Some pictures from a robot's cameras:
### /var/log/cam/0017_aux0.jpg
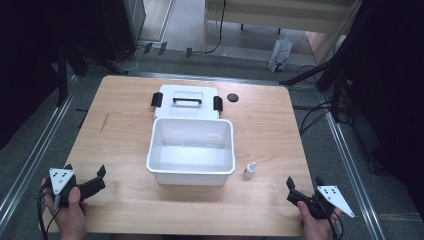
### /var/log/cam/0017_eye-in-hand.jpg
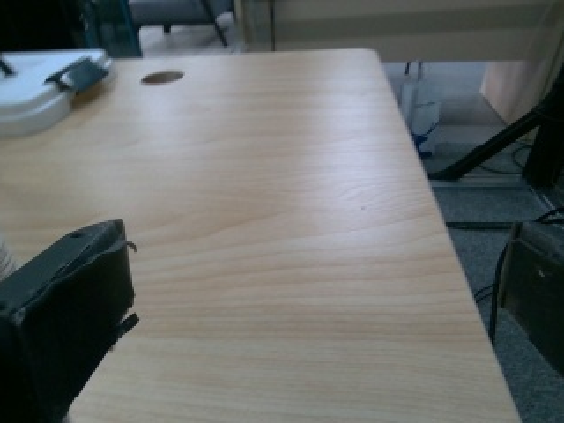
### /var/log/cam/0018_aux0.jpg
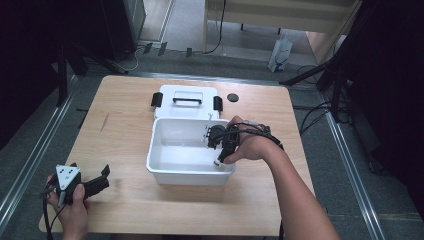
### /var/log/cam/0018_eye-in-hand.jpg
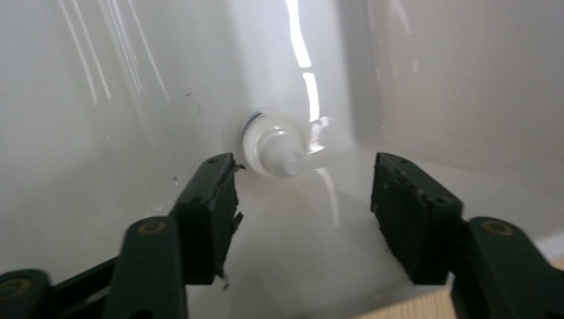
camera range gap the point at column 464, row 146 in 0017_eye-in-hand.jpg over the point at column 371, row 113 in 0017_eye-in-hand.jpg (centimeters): 77.3
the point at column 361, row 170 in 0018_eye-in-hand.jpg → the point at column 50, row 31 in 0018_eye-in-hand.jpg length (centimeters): 19.4
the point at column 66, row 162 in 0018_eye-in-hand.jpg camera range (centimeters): 17.2
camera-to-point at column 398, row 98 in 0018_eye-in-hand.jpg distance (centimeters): 18.5
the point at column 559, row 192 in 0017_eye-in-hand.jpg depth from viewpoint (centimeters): 90.9
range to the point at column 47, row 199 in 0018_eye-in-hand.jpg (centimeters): 17.5
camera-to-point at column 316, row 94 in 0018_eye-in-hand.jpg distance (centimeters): 18.6
